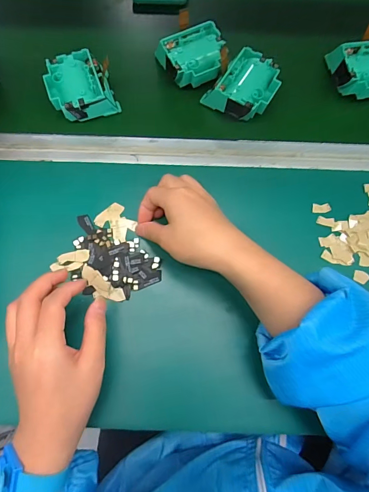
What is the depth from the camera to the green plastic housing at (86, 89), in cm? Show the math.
Edge pixels: (69, 53), (89, 120)
Actual span across the view ≈ 8.7 cm
Apparent span = sqrt((89 - 69)^2 + (120 - 53)^2) = 70 px
Focal length ≈ 340 px
Depth = focal length * actual span / apparent span = 340 * 8.7 / 70 = 42.3 cm
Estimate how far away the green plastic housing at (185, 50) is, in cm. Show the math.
Edge pixels: (163, 68), (225, 41)
Actual span across the view ≈ 8.6 cm
Apparent span = sqrt((225 - 163)^2 + (68 - 41)^2) = 68 px
Depth = focal length * actual span / apparent span = 340 * 8.6 / 68 = 43.0 cm
